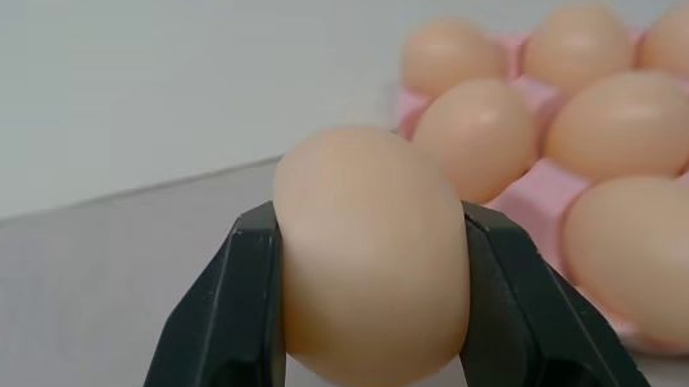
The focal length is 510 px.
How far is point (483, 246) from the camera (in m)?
0.077
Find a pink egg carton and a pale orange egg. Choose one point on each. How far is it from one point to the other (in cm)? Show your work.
Pink egg carton: pixel (539, 197), depth ≈ 14.9 cm
Pale orange egg: pixel (581, 44), depth ≈ 18.3 cm
Difference across the image ≈ 6.4 cm
Depth difference = 18.3 - 14.9 = 3.4 cm
Distance = sqrt(difference across the image^2 + depth difference^2) = sqrt(6.4^2 + 3.4^2) = 7.2 cm
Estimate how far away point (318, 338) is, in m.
0.078
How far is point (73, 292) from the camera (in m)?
0.181
